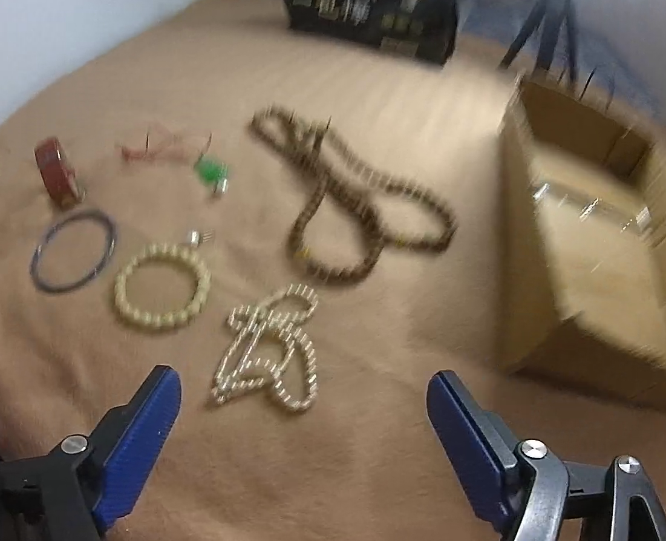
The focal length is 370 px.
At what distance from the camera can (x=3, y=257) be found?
0.21 meters

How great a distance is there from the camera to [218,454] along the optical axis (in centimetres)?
15.1

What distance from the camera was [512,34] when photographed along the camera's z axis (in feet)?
2.05

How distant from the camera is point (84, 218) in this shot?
0.769ft

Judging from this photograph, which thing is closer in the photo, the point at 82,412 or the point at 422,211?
the point at 82,412

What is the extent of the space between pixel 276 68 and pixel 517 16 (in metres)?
0.86

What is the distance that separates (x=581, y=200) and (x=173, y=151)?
0.34 m

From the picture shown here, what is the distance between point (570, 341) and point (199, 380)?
176mm

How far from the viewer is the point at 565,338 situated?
136 millimetres

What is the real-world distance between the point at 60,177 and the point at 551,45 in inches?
20.24

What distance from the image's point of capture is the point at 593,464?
148 mm

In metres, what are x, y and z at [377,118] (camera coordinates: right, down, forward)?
(0.041, -0.136, 0.314)

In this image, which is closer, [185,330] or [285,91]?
[185,330]

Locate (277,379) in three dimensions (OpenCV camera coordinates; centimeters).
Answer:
(-2.6, 5.3, 17.4)

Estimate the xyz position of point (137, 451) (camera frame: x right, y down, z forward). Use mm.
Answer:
(-46, 44, 73)

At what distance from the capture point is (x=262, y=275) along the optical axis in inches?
8.32

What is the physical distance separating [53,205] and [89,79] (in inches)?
10.45

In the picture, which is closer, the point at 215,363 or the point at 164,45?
the point at 215,363

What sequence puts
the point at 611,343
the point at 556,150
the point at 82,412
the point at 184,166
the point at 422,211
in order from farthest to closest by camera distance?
the point at 556,150, the point at 184,166, the point at 422,211, the point at 82,412, the point at 611,343

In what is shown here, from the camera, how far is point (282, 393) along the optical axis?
0.560ft

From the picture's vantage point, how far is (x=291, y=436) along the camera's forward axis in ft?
0.52

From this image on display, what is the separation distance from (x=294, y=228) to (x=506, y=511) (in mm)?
194

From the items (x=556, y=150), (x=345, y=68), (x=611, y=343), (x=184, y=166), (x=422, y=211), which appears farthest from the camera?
(x=345, y=68)
